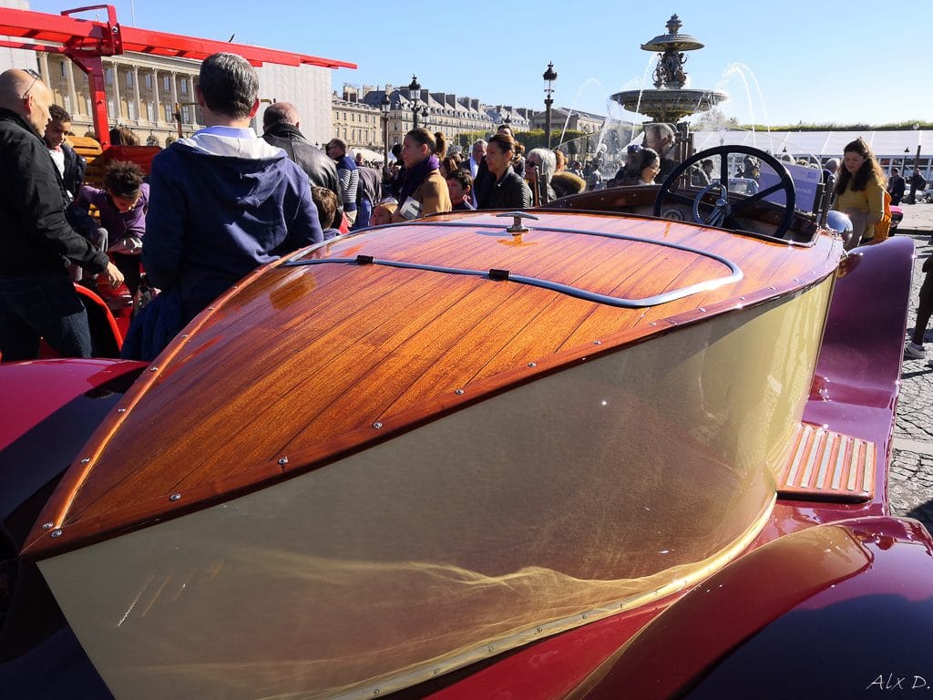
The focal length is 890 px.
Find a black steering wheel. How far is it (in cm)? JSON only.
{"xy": [720, 189], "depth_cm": 293.8}
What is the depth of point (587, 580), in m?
1.734
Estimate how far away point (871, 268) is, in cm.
323.0
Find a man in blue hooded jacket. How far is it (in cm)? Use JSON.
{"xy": [221, 199], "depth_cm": 228.8}
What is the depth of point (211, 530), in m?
1.448
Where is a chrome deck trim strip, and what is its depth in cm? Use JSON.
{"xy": [554, 284], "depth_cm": 185.0}
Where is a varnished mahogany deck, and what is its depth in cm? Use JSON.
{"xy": [391, 353], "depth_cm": 167.4}
